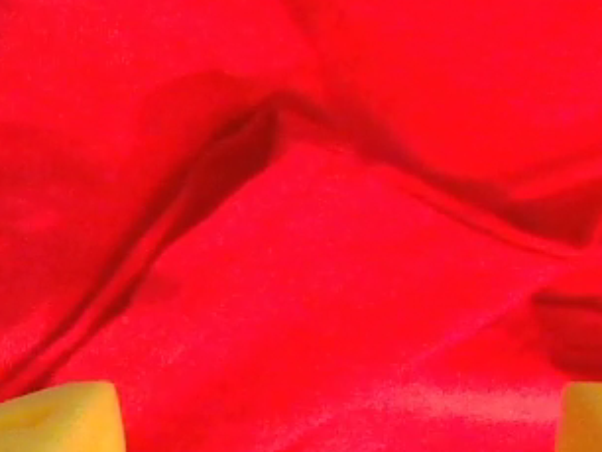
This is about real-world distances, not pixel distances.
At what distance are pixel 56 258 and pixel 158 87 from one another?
0.130ft

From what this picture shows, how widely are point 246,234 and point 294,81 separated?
0.033m

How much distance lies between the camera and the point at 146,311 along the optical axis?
6.40 inches

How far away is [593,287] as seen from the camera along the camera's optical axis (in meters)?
0.238

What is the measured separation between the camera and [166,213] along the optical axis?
158 millimetres

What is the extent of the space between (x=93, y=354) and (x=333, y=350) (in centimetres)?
5.5

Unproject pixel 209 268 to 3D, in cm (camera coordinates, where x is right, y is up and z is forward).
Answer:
(-1.9, -0.8, 16.3)

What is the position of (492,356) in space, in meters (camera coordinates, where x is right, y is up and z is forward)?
(0.054, -0.036, 0.221)

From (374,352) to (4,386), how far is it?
0.273ft

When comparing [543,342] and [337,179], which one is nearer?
[337,179]

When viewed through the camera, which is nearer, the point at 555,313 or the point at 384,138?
the point at 384,138

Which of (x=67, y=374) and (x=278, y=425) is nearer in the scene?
(x=67, y=374)

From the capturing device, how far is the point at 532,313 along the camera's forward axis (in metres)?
0.227

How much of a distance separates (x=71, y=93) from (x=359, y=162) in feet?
0.201

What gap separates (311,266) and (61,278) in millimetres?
52

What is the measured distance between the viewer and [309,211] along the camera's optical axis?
6.53 inches

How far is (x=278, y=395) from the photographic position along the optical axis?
7.31 inches

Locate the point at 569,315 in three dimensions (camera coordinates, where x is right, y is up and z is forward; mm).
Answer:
(82, -27, 236)

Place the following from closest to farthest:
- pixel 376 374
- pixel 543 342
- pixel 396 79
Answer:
1. pixel 396 79
2. pixel 376 374
3. pixel 543 342

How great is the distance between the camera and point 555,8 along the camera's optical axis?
0.177 metres

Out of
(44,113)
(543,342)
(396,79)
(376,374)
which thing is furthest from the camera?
(543,342)

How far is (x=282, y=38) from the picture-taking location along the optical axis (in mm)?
157

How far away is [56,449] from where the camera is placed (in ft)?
0.260
